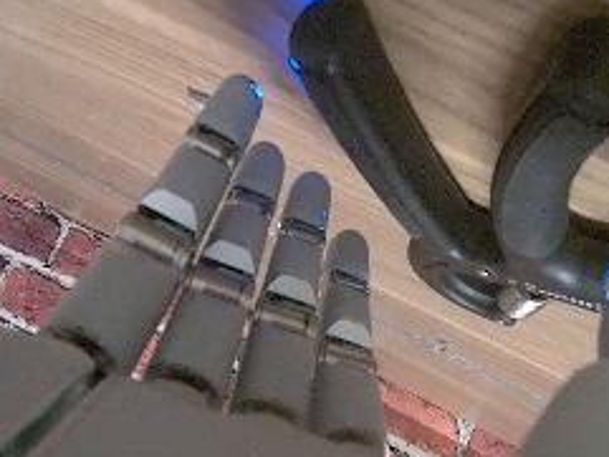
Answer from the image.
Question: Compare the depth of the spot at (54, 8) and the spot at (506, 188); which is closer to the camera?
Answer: The spot at (506, 188)

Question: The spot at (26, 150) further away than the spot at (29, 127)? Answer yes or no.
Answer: Yes

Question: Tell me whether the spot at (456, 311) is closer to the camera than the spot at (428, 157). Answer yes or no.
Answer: No

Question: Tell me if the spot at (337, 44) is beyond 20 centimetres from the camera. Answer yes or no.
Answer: No

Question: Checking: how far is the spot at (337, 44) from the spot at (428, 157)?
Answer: 5.3 centimetres

